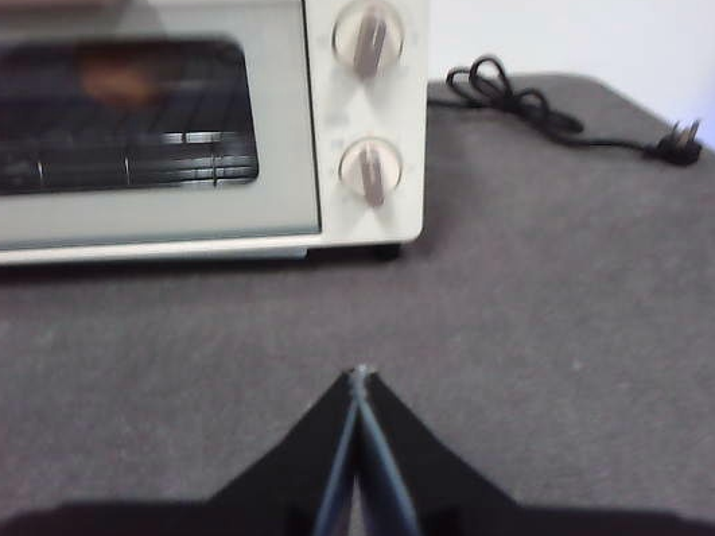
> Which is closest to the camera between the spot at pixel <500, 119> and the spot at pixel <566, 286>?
the spot at pixel <566, 286>
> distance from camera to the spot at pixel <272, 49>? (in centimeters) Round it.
32 cm
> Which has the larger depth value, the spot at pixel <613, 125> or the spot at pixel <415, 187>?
the spot at pixel <613, 125>
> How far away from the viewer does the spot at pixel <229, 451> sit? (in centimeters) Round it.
28 cm
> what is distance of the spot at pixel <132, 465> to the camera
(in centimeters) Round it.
28 cm
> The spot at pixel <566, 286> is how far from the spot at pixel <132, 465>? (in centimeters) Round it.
27 cm
